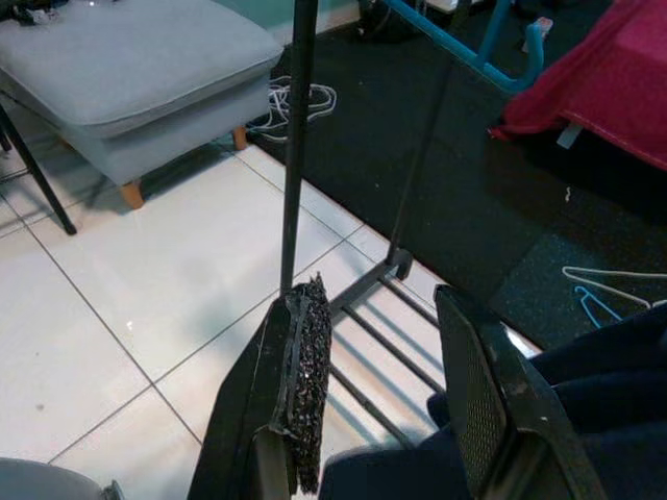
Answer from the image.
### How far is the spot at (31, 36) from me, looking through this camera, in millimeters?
866 mm

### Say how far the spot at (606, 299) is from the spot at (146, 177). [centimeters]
116.1 cm

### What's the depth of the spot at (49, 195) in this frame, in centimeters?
91.5 cm

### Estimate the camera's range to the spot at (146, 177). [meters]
1.111 m

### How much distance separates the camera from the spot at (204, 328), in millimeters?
878 mm

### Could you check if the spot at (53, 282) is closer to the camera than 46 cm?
no

